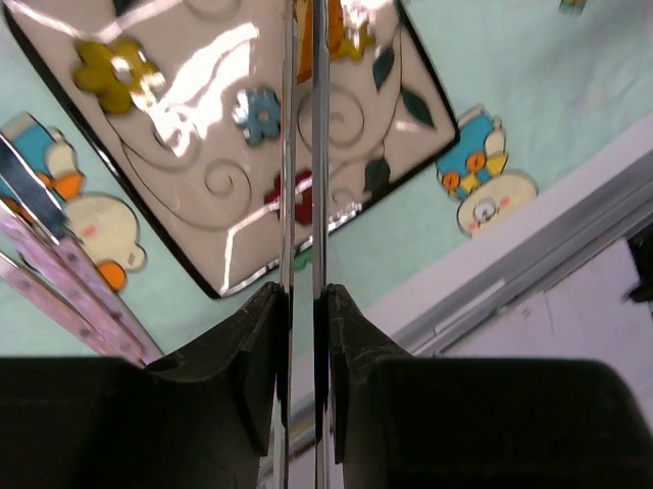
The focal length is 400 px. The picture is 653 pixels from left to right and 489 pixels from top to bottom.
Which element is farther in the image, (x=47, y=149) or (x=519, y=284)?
(x=519, y=284)

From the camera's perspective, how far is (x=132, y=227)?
10.29 inches

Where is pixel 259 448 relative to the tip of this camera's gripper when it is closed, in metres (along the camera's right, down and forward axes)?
(-0.011, 0.039, -0.040)

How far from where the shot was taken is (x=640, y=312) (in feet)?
1.193

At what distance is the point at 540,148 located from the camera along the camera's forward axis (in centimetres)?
31.9

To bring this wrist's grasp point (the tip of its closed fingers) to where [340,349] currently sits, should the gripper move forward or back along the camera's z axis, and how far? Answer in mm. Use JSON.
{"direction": "back", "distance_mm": 64}

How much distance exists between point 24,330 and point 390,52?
303mm

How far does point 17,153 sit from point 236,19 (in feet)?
0.513

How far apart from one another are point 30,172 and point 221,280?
0.438 feet

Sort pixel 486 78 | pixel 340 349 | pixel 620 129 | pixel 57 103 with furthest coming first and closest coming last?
pixel 620 129 → pixel 486 78 → pixel 57 103 → pixel 340 349

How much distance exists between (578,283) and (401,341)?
16.6 centimetres

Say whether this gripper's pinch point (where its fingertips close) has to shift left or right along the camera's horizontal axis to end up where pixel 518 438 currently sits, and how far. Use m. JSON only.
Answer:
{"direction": "right", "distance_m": 0.020}

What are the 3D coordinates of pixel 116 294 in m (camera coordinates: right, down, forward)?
(-0.135, 0.031, 0.266)

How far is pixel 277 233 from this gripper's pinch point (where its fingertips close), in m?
0.126

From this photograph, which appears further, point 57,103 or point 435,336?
point 435,336

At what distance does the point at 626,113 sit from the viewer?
0.332 meters

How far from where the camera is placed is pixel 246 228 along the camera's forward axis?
0.874 ft

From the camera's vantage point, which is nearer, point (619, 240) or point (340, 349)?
point (340, 349)

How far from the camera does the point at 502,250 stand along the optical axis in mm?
327

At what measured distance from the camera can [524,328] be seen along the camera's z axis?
1.109ft

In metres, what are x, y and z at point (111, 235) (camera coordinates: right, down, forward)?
(-0.135, -0.008, 0.260)

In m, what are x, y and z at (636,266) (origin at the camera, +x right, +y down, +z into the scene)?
(0.284, 0.016, 0.354)

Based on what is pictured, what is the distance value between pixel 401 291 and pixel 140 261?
0.191 meters

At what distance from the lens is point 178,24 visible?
0.790 ft

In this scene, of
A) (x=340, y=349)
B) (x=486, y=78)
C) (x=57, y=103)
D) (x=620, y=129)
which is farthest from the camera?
(x=620, y=129)

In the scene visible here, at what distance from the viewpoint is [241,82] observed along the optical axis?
0.255 m

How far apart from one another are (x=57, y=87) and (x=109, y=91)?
0.088 feet
